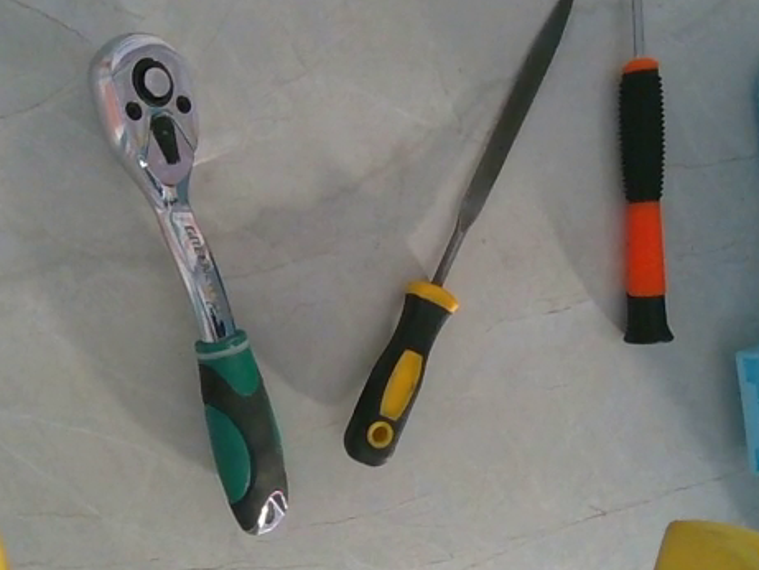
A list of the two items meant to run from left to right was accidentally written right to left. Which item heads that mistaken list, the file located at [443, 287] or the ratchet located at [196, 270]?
the file
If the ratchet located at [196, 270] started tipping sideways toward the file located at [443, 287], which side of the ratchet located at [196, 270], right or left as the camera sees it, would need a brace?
right
